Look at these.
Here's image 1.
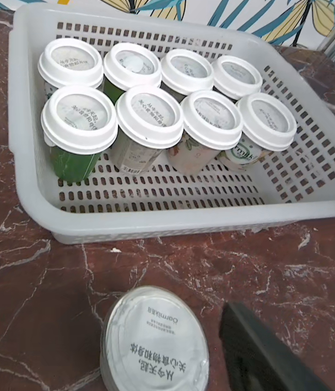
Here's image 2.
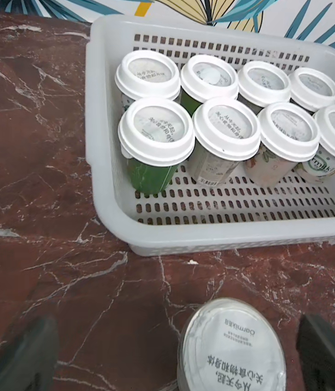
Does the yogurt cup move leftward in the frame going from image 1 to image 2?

no

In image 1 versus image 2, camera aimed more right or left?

right

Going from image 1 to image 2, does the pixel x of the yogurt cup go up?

yes

